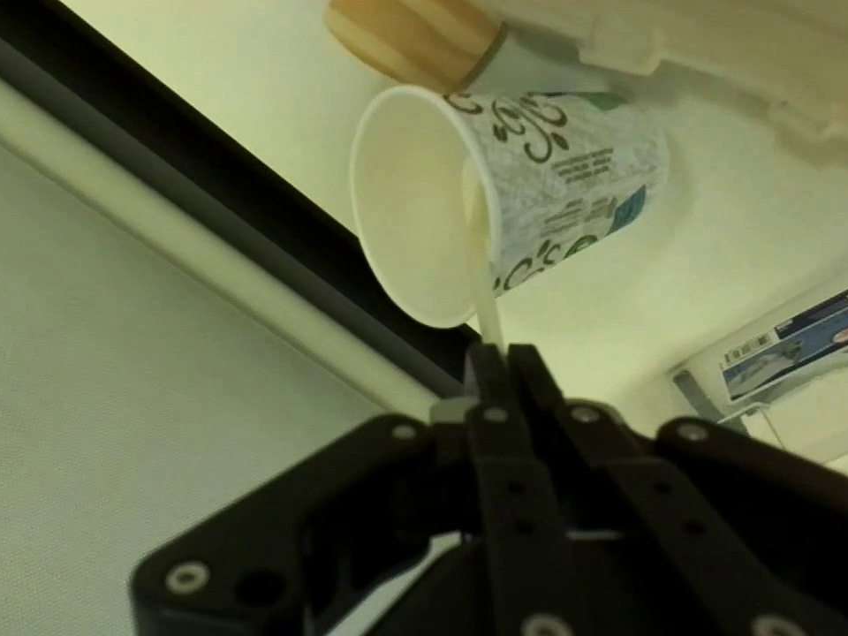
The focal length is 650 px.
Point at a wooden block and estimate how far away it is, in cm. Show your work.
Position in the image: (414, 38)
Edge pixels: (344, 46), (492, 46)
Size in the image = 492 - 344 = 148 px
Physical size: about 6.6 cm
Depth = focal length * physical size / size in the image = 650 * 6.6 / 148 = 29.0 cm
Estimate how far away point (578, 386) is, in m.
0.409
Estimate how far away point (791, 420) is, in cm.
37.5
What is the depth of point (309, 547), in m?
0.094
